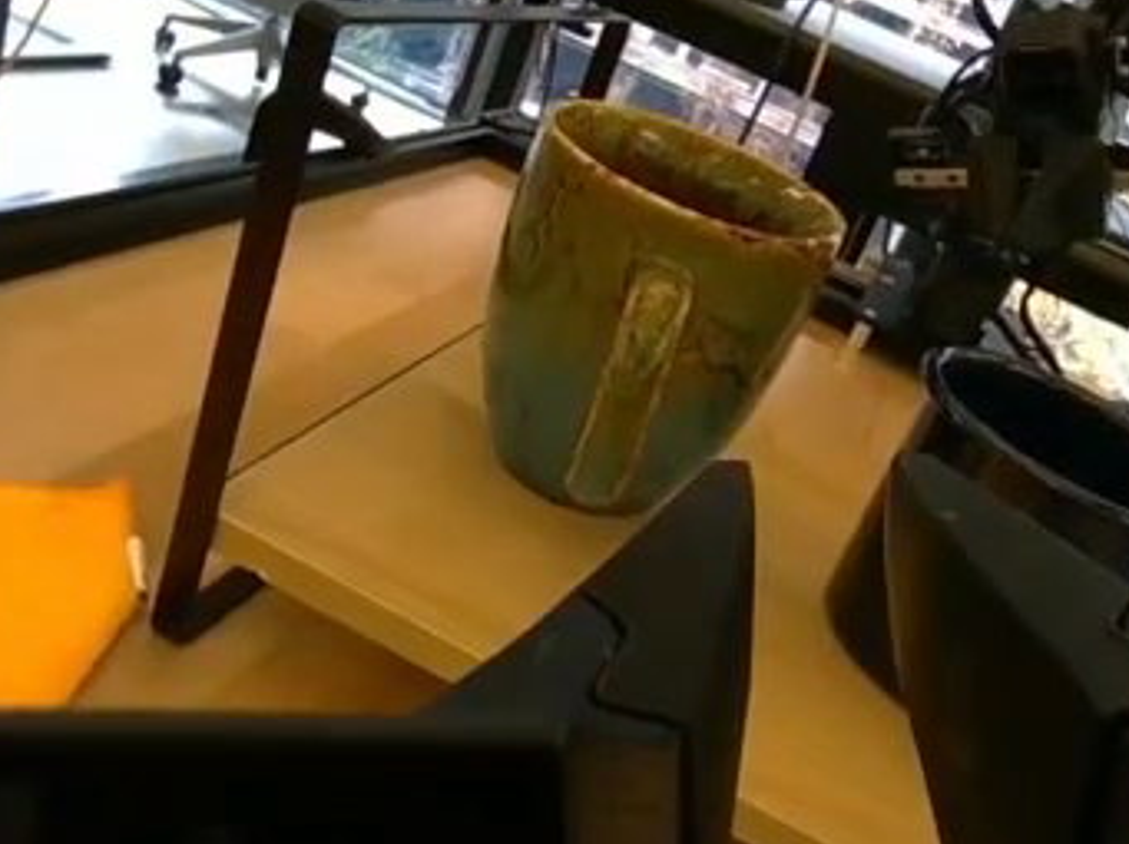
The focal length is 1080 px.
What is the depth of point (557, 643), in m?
0.07
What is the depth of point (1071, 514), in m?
0.28
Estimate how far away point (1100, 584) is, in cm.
7.5
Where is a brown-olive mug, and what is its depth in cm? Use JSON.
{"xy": [634, 309], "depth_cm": 29.2}
